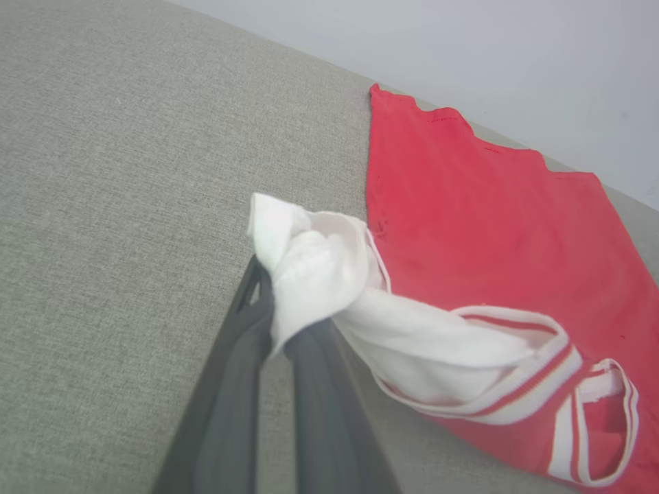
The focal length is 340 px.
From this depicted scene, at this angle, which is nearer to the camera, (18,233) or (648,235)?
(18,233)

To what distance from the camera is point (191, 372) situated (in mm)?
162

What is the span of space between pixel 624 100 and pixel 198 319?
2.666 ft

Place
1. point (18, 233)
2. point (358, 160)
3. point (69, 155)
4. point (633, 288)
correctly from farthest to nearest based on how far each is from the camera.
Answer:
1. point (633, 288)
2. point (358, 160)
3. point (69, 155)
4. point (18, 233)

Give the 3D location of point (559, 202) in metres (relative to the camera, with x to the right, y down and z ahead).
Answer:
(0.247, -0.048, 0.390)

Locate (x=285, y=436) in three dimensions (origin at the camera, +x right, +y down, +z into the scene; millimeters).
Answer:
(-22, 93, 165)

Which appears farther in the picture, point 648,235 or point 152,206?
point 648,235

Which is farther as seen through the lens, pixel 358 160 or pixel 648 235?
pixel 648 235

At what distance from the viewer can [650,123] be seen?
666mm

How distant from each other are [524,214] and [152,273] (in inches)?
13.23

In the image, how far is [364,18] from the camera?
543mm

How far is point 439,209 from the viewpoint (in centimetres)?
30.2

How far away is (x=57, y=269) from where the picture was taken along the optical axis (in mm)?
157

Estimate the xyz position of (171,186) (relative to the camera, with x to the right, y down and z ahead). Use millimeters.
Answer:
(-102, -39, 208)

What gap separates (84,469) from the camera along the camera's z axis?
130mm

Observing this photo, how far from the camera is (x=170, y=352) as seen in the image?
0.162 m

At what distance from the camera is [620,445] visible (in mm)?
232

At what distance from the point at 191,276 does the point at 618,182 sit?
913 mm

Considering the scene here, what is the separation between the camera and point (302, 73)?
1.208 ft

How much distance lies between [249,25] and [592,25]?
549 millimetres

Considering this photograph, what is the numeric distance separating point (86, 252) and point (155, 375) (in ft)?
0.251

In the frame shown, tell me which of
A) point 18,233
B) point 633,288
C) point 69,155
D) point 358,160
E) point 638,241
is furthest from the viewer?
point 638,241

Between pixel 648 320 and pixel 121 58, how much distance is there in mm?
523
